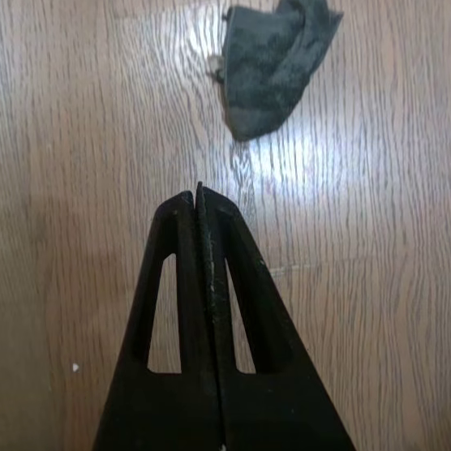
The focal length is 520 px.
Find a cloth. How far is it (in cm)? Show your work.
Pixel: (273, 57)
Edges: (251, 8), (300, 100)
Size in the image = √((300 - 251)² + (100 - 8)²) = 104 px
Real size ≈ 10.4 cm
Depth = focal length · real size / size in the image = 520 · 10.4 / 104 = 52.0 cm
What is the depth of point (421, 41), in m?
0.56
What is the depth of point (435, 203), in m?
0.57
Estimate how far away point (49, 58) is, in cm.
57.7
